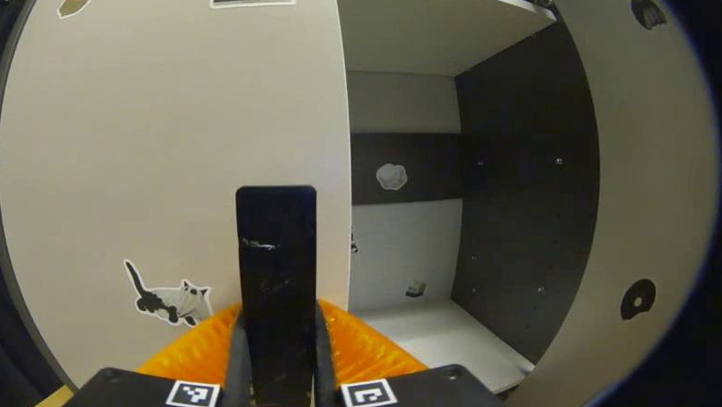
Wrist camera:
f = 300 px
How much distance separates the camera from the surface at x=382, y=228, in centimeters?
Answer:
50.8 cm
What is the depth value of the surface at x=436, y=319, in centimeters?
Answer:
47.9 cm
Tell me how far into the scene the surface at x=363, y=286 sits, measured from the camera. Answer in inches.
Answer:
20.2 in
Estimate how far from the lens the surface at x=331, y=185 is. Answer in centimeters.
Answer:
14.8 cm
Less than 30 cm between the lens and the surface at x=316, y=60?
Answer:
yep
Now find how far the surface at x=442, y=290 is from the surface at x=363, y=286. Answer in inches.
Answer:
6.6 in
